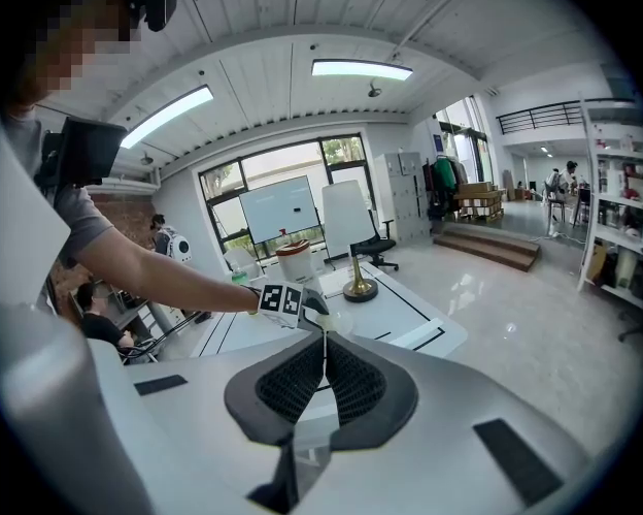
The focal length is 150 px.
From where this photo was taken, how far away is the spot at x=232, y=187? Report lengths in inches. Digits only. 108.0
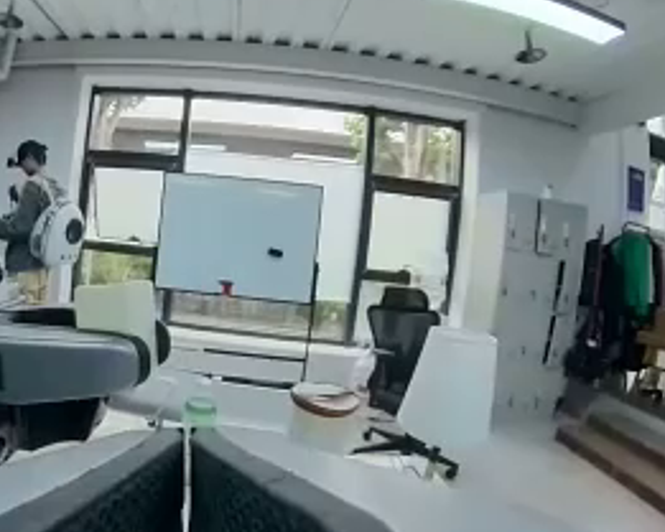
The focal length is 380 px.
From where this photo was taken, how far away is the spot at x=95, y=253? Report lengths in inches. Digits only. 120.1
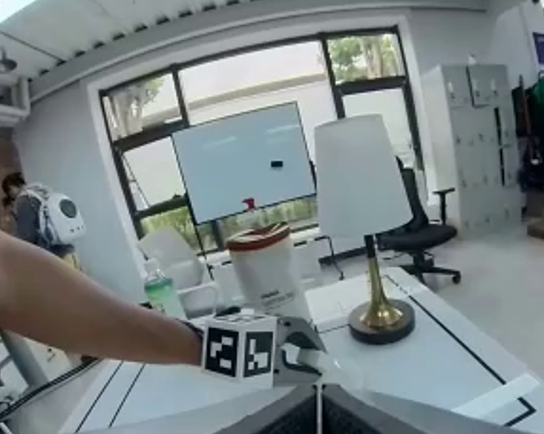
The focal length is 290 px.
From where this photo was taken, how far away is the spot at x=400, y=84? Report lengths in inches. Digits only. 121.1
